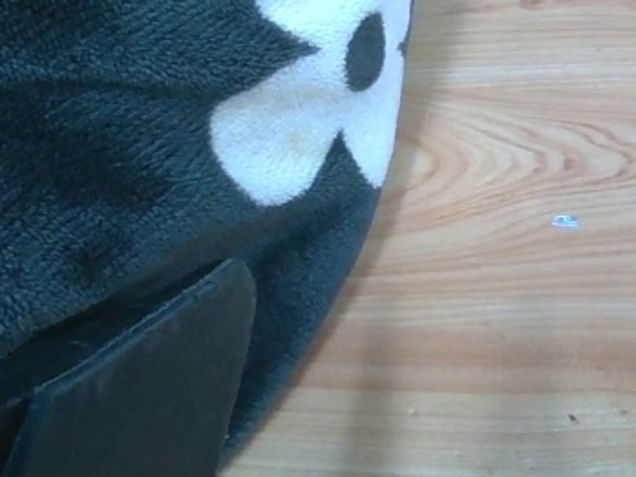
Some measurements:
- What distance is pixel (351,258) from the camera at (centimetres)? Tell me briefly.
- That's 23.6 centimeters.
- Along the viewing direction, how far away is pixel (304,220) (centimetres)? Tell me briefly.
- Its depth is about 21.7 centimeters.
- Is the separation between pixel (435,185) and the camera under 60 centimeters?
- yes
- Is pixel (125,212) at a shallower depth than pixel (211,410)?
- no
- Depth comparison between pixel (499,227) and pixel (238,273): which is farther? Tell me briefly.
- Probably pixel (499,227).
